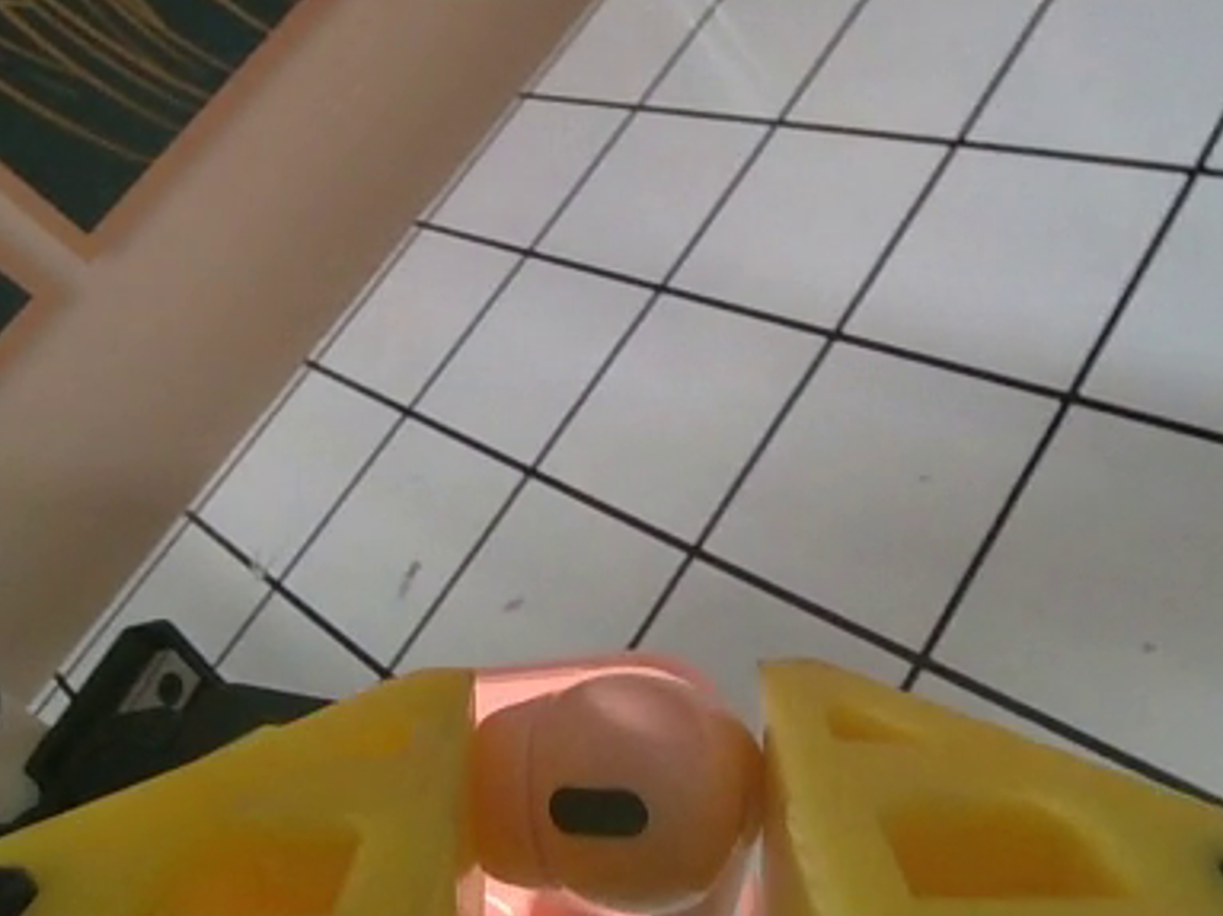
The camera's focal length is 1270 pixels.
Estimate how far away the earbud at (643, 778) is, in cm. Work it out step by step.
True size: about 1.6 cm
Opposite edges: (569, 888), (702, 693)
Size in pixels = sqrt((702 - 569)^2 + (888 - 693)^2) = 236 px
Depth = focal length * true size / size in pixels = 1270 * 1.6 / 236 = 8.6 cm
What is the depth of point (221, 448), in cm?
70.9
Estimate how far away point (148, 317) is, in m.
0.709
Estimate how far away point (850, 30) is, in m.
0.609
